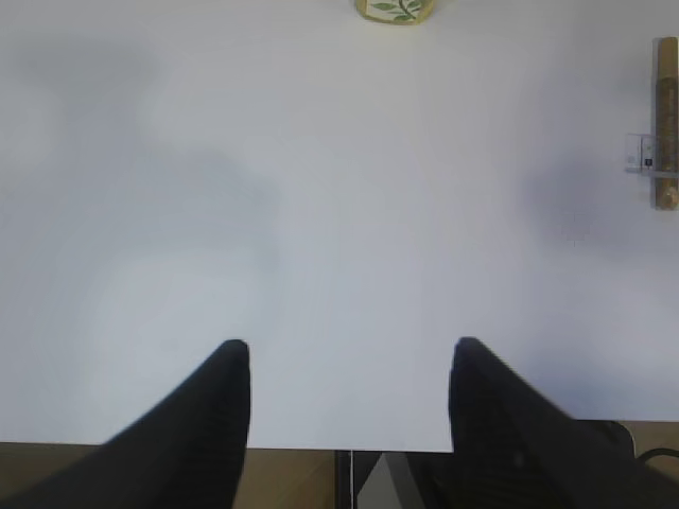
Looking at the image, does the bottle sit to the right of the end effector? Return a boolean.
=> true
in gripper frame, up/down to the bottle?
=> up by 8.7 centimeters
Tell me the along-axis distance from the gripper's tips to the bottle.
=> 31.8 centimeters
